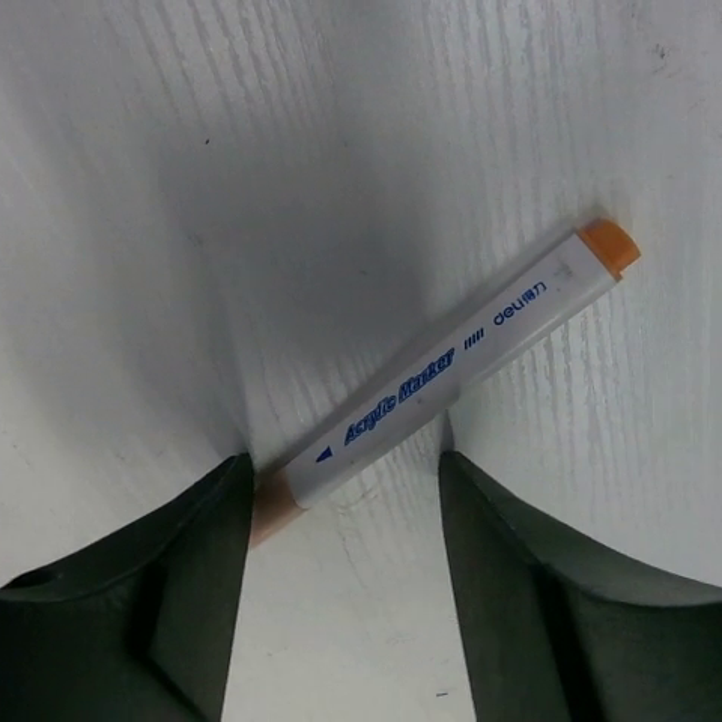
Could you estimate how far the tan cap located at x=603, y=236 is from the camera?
approximately 11.1 centimetres

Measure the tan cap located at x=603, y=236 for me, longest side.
approximately 1.0 centimetres

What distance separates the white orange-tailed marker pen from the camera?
approximately 11.3 centimetres

